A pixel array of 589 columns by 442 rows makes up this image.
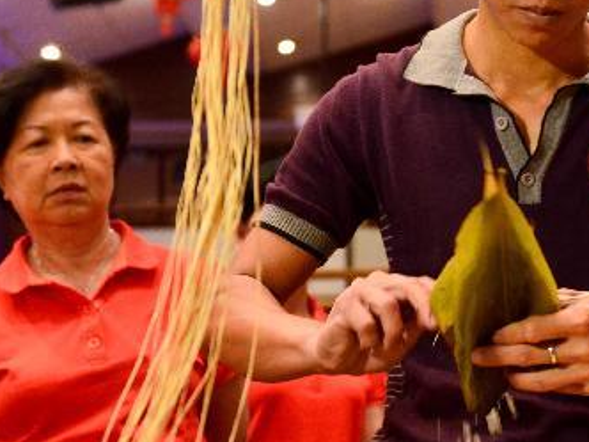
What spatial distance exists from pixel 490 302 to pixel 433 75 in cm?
46

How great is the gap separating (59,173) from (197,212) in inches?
46.3

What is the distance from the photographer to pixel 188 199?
92cm

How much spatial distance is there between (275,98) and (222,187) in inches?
497

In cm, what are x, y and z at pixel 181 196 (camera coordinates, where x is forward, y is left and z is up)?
(93, 7, 2)

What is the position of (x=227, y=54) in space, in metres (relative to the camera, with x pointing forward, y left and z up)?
(0.91, 0.04, 0.11)

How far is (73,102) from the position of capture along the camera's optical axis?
2125 mm

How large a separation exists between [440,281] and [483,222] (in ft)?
0.24

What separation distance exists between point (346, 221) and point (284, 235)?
62 mm

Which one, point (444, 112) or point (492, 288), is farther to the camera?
point (444, 112)

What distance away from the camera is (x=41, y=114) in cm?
211

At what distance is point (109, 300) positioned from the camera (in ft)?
6.46

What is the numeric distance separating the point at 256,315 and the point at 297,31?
37.1 ft

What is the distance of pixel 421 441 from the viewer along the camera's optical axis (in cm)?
120

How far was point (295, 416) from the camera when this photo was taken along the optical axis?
234 centimetres

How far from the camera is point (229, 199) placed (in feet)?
2.89

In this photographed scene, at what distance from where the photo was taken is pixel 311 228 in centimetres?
127

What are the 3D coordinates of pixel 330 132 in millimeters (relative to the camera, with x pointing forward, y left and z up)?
(1285, -34, 82)

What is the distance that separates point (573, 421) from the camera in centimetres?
116
